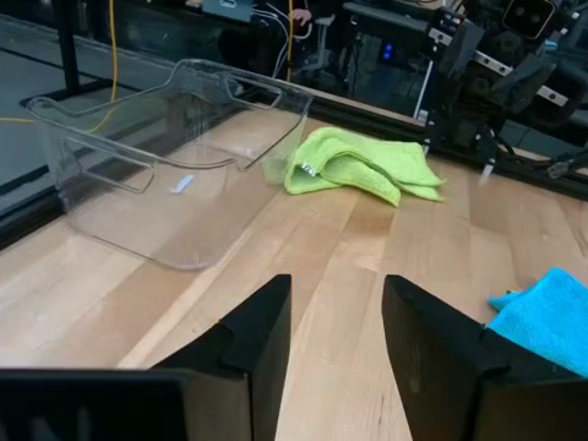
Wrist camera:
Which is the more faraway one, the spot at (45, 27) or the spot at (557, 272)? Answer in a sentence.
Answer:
The spot at (45, 27) is deeper.
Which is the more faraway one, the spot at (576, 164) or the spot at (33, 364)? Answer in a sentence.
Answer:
The spot at (576, 164) is deeper.
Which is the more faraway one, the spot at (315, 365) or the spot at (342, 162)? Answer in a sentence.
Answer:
The spot at (342, 162) is deeper.
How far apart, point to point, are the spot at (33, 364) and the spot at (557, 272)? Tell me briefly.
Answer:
0.461 m
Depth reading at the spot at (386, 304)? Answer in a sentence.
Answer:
I'd say 0.100 m.
